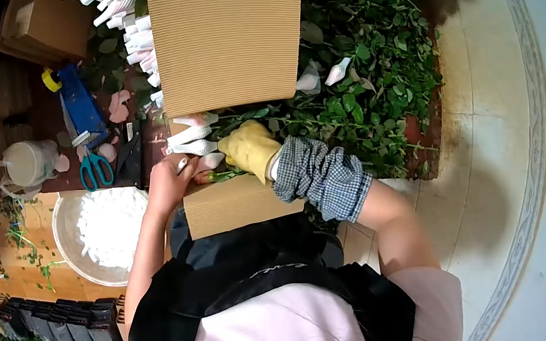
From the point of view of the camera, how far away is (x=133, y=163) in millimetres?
480

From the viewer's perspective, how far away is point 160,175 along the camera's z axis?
0.399m

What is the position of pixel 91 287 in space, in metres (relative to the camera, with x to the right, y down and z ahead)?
(-1.231, 0.796, 1.250)

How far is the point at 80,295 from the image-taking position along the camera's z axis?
1227mm

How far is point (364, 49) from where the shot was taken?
1.551ft

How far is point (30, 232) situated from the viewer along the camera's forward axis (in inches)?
40.67

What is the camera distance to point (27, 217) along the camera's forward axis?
1.027 metres

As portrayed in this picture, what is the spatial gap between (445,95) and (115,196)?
1.572m

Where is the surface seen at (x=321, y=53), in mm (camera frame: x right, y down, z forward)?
(109, -246, 481)

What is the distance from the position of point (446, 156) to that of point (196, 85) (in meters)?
0.989

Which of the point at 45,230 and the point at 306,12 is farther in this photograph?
the point at 45,230

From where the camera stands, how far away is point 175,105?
1.139 ft

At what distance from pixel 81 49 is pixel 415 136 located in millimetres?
1027

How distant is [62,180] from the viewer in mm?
442

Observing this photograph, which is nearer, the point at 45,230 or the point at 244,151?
the point at 244,151

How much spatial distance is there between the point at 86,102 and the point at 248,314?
0.519 meters

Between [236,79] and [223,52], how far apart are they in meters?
0.049

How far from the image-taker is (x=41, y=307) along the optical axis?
0.980 meters

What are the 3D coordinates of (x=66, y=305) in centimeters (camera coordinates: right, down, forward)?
(-142.9, 93.5, 111.9)

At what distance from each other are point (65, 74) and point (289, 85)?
0.480 metres
